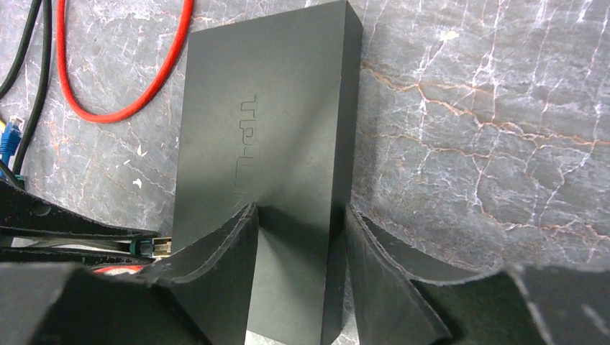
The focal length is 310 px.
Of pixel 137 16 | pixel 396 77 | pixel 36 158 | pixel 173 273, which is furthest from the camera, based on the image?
pixel 36 158

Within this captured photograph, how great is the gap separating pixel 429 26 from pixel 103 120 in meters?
0.25

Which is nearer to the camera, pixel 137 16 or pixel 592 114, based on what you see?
pixel 592 114

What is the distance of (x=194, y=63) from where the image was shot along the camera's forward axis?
0.18 m

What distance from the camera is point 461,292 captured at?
4.4cm

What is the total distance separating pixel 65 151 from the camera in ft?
0.96

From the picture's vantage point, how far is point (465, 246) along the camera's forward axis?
13.2 cm

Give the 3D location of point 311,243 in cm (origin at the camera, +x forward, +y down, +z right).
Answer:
(13.7, 3.1, 0.3)

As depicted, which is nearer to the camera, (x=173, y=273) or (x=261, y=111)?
(x=173, y=273)

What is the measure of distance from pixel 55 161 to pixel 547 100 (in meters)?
0.38

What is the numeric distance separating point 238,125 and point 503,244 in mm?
131

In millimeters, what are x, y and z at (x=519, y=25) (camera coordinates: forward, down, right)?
(127, -62, 89)

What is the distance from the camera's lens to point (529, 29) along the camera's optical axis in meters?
0.13

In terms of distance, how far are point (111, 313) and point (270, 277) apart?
0.360ft

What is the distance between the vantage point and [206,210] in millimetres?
166

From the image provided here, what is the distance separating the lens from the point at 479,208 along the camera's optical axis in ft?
0.43

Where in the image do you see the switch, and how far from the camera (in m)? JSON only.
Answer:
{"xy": [267, 122], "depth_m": 0.151}

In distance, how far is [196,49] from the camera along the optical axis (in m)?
0.18

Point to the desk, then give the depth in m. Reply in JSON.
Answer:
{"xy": [468, 108], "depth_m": 0.135}
